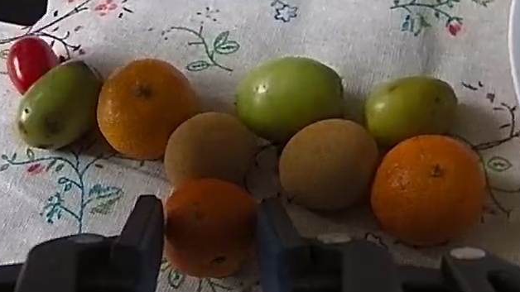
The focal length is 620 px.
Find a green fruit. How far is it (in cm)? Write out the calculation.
Pixel: (286, 94)
Endpoints: (238, 117), (338, 74)
Span in pixels = √((338 - 238)² + (117 - 74)²) = 109 px
Actual span ≈ 3.6 cm
Depth = focal length × actual span / span in pixels = 620 × 3.6 / 109 = 20.5 cm
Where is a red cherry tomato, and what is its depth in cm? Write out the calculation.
Pixel: (32, 57)
Endpoints: (9, 76), (47, 43)
Span in pixels = √((47 - 9)² + (76 - 43)²) = 50 px
Actual span ≈ 2.0 cm
Depth = focal length × actual span / span in pixels = 620 × 2.0 / 50 = 24.8 cm
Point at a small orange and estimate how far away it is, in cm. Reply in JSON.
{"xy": [428, 188], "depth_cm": 16.0}
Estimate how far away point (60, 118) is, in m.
0.212
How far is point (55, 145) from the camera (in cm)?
21.5
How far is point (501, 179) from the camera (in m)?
0.181
